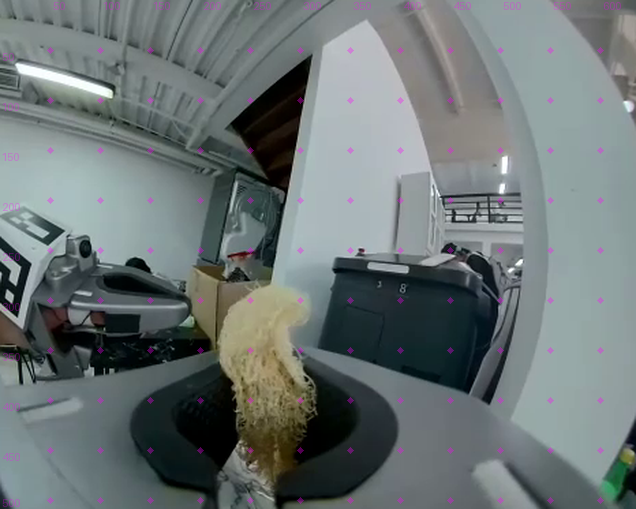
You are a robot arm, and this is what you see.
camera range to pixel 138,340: 588 millimetres.
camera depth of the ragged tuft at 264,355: 77 millimetres.
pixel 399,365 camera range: 602 millimetres.
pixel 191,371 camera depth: 67 millimetres.
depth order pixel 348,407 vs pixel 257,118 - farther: Pixel 257,118.
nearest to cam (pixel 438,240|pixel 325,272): Pixel 325,272.
